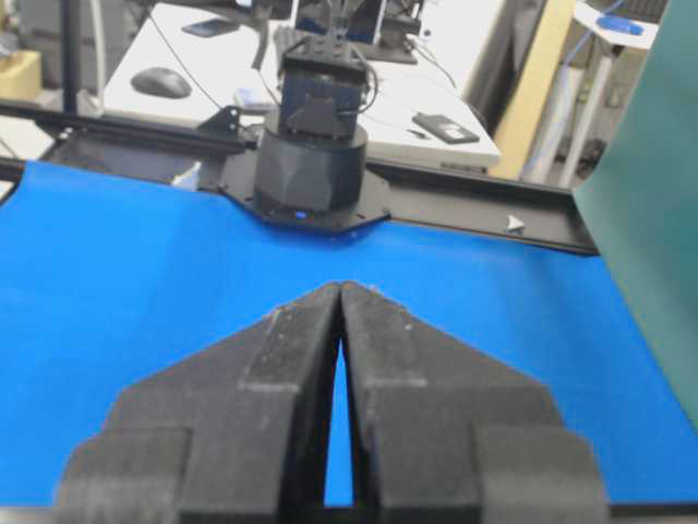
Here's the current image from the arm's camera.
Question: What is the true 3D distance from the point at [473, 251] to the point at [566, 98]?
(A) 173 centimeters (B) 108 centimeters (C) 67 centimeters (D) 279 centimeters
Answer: (A)

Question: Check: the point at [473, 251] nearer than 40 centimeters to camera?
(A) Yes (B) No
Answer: (B)

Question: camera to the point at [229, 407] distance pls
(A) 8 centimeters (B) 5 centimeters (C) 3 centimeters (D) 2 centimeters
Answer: (A)

